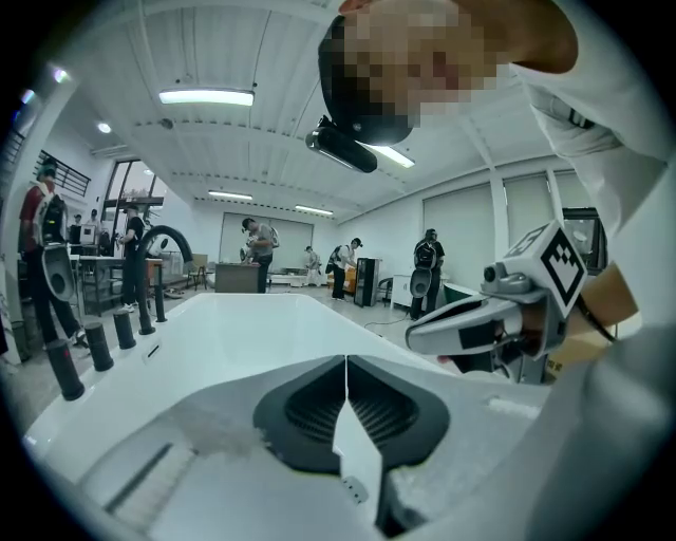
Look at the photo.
Taking depth into account, what's the distance between pixel (454, 311) and pixel (418, 305)?
[a] 138 centimetres [b] 261 centimetres
b
Taking depth into account, what's the distance between pixel (444, 140) and pixel (411, 142)?
[a] 51 centimetres [b] 23 centimetres [c] 238 centimetres [d] 110 centimetres
a
Taking depth into account, what's the distance between pixel (259, 360) and pixel (419, 152)?
[a] 1234 centimetres [b] 647 centimetres [c] 339 centimetres [d] 2353 centimetres
c
How much extra depth does pixel (389, 229) have over pixel (418, 305)?
[a] 89 centimetres [b] 361 centimetres [c] 142 centimetres [d] 227 centimetres
c
Let me know the depth of pixel (259, 360).
[a] 51 centimetres [b] 149 centimetres [c] 30 centimetres [d] 87 centimetres
d
